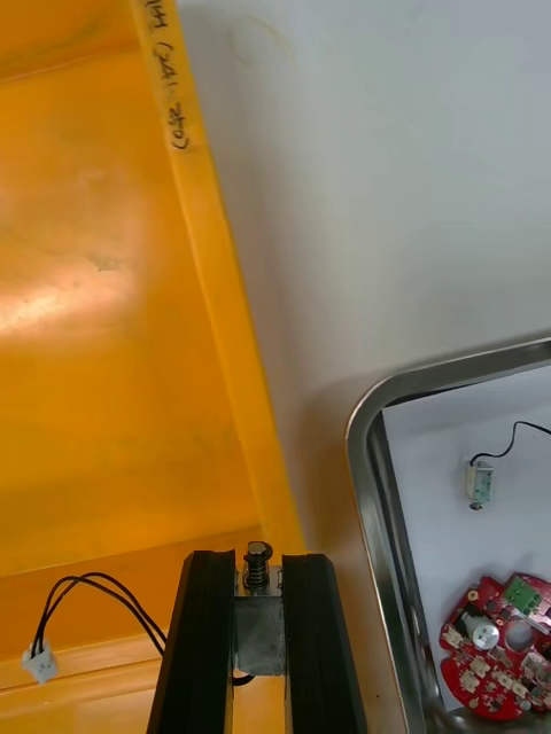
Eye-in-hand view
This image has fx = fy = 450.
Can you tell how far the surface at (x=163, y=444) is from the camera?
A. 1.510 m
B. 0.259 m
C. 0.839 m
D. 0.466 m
B
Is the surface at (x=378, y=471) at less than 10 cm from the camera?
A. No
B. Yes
A
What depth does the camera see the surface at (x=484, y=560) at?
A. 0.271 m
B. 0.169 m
A
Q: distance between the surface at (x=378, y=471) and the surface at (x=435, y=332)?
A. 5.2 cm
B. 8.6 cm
B
